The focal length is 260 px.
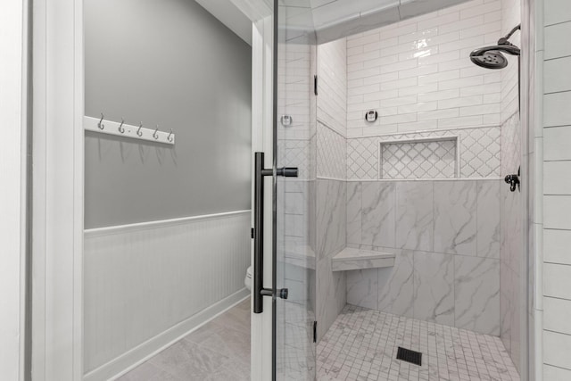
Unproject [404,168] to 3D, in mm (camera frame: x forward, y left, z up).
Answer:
(2279, -1040, 195)

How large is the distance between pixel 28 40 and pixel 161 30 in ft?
4.05

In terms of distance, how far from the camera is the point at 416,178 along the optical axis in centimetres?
221

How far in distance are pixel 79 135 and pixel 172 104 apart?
1123 mm

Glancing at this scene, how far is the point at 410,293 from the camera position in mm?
2174

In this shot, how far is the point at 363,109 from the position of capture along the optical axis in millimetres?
2367

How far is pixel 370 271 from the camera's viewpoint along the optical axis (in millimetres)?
2330

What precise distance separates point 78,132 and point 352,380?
5.59ft

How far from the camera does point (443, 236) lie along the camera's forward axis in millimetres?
2074

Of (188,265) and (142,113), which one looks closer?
(142,113)

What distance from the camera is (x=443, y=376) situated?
1.48 meters

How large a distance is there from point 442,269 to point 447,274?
5 cm

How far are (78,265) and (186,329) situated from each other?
4.36 ft

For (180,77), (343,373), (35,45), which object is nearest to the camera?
(35,45)

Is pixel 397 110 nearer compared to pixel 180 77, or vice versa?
pixel 180 77

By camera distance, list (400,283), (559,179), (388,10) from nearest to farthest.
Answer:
(559,179) → (388,10) → (400,283)

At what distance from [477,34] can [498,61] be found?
0.98 m

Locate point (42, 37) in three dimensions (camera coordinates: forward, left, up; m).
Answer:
(0.63, 0.59, 0.37)

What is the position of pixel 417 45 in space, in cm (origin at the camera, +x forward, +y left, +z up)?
(218, -110, 120)

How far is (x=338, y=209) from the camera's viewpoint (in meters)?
2.22

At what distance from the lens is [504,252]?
1.76 metres

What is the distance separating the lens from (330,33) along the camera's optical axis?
1.36 metres
